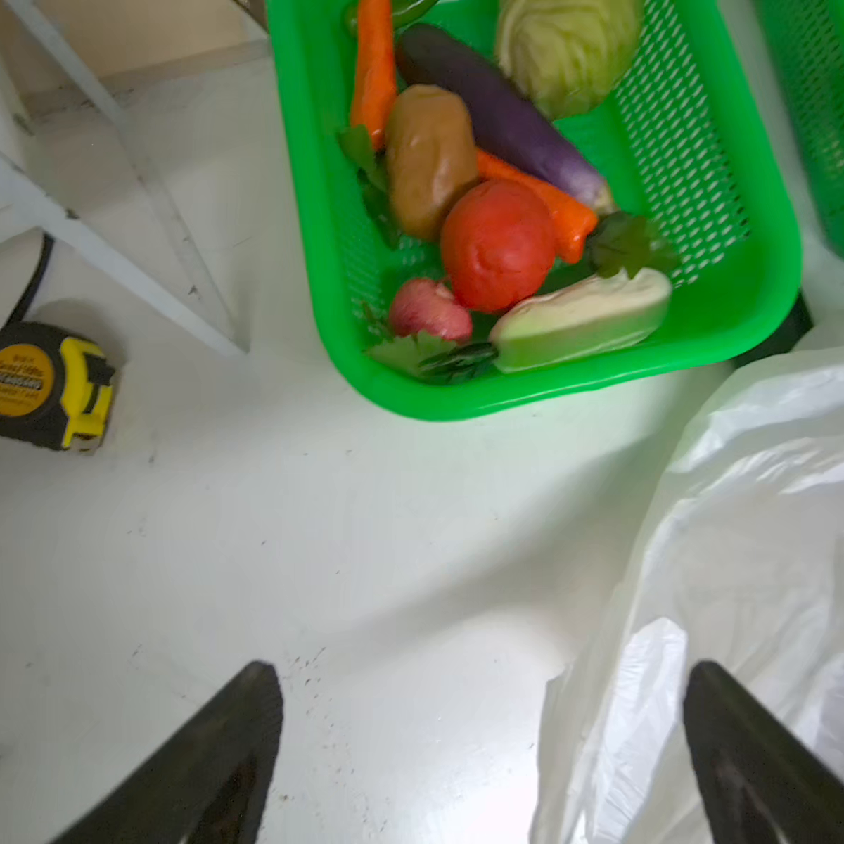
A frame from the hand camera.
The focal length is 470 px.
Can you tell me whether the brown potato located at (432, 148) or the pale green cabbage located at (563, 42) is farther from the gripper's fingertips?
the pale green cabbage
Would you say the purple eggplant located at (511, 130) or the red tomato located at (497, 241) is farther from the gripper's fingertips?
the purple eggplant
